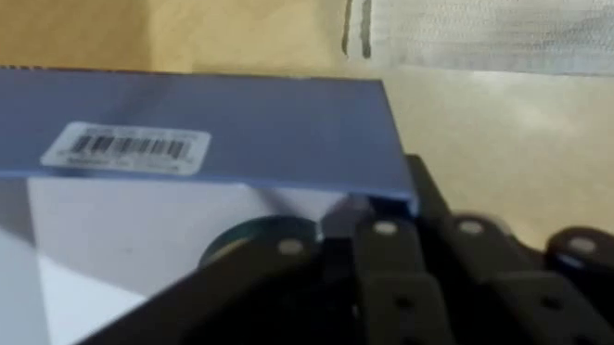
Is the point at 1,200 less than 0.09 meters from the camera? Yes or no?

No

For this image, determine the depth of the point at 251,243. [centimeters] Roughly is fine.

About 12 centimeters

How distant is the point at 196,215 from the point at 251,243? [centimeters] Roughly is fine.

About 7 centimeters

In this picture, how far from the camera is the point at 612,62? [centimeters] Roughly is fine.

About 32 centimeters

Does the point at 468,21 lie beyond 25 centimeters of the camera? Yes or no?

Yes

